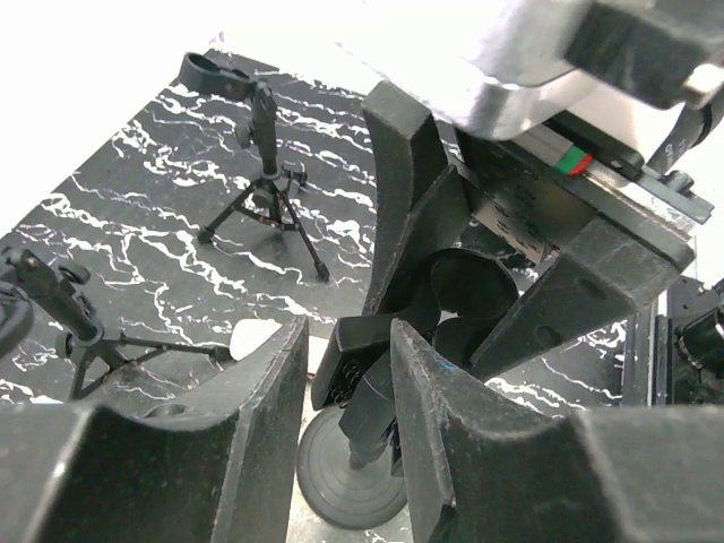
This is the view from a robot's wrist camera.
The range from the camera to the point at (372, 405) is one hundred fifty-two millimetres.
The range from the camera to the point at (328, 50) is six hundred ninety-six millimetres.
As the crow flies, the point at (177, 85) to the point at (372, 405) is six hundred seventy-eight millimetres.
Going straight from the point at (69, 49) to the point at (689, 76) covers six hundred thirty-four millimetres.
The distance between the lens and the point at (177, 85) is six hundred seventy-two millimetres.
